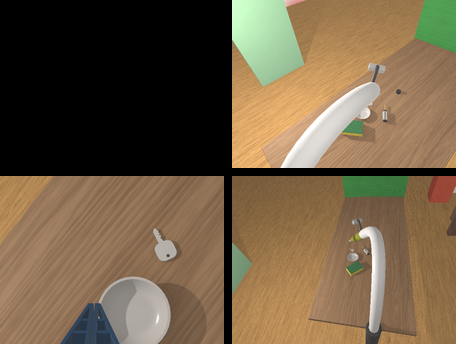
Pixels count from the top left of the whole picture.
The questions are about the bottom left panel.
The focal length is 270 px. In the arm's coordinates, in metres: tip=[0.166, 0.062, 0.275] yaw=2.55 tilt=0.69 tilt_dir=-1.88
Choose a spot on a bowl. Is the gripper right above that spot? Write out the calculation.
Bowl: at (136, 310)
Where the gripper would land if lowered vertically: (138, 311)
Error right in the image ≈ -0.003 m
Error up in the image ≈ 0.001 m
Image right, in the arm's axes = (cos(yaw), sin(yaw)) = (cos(2.55), sin(2.55)) = (-0.830, 0.558)
Image up, in the arm's axes = (-sin(yaw), cos(yaw)) = (-0.558, -0.830)
Move = error right × image right + error up × image up = -0.003 × (-0.830, 0.558) + 0.001 × (-0.558, -0.830) = (0.002, -0.003) m
New position = tip + move = (0.166, 0.062) + (0.002, -0.003) = (0.168, 0.059) m
Length of the move = √(0.002² + (-0.003)²) = 0.004 m
Lined up (within 0.02 m)? 0.004 < 0.02, so yes
